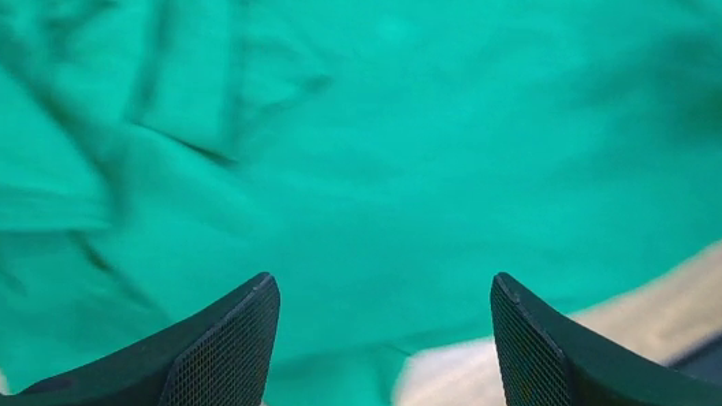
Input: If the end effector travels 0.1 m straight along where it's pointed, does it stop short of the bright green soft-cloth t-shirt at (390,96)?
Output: Yes
